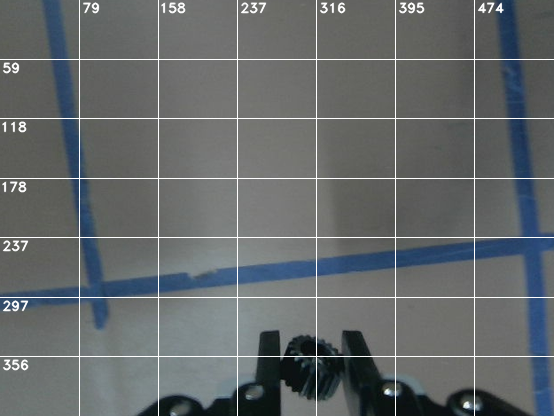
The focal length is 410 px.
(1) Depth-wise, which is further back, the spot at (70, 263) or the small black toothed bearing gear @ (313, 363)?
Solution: spot at (70, 263)
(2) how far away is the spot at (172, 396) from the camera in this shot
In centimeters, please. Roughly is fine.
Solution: 11
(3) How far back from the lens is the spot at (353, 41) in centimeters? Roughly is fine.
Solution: 22
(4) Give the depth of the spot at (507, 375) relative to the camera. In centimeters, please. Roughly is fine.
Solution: 23
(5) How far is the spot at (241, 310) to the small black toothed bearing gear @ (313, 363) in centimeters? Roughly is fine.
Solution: 10
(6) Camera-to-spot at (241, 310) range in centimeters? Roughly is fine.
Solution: 24
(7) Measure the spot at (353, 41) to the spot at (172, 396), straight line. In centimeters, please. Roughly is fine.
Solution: 19
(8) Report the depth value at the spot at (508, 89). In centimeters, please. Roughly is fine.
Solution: 22
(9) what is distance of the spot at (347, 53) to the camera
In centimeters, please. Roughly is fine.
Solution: 22
